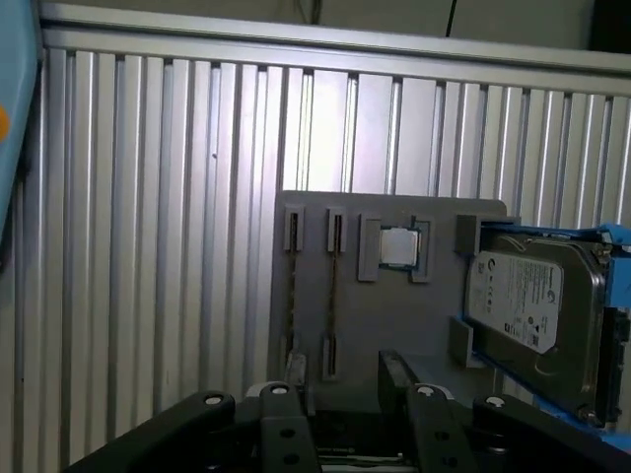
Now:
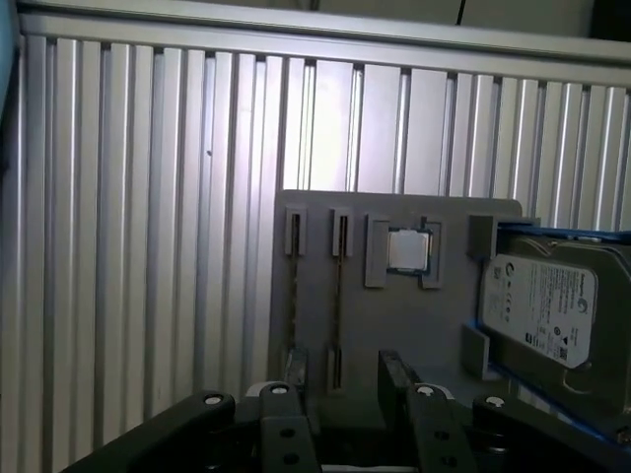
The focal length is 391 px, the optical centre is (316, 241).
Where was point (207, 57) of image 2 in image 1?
[213, 67]
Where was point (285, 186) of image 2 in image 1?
[284, 187]
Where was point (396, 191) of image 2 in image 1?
[388, 191]
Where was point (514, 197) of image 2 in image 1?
[499, 197]
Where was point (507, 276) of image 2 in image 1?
[489, 271]
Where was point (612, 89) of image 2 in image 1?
[593, 96]
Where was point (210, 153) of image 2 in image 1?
[215, 156]
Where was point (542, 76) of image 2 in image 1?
[526, 84]
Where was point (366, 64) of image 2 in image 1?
[360, 73]
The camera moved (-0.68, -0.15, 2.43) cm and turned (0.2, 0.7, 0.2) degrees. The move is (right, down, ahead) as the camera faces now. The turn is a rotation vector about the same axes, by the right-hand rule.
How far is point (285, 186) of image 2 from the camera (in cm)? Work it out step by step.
Match in image 1: (284, 187)
Lens distortion: small
Corrected for the turn = (284, 187) rotated by (-0.2, -0.7, -0.2) degrees = (279, 188)
Parallax in x = 279 - 285 = -6 px, too small to triangulate
Estimated depth ≈ 31.6 cm
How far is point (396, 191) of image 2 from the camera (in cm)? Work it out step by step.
Match in image 1: (388, 191)
Lens distortion: small
Corrected for the turn = (388, 191) rotated by (-0.2, -0.7, -0.2) degrees = (383, 192)
Parallax in x = 383 - 396 = -13 px
Pixels from centre = 383 - 316 = 67 px
Depth = (focal length × move right - pixels from centre × move ahead) / parallax = (391 × (-0.68) - 67 × 2.43) / (-13) = (-265.88 - 162.81) / (-13) = -428.69 / (-13) = 33.0 cm
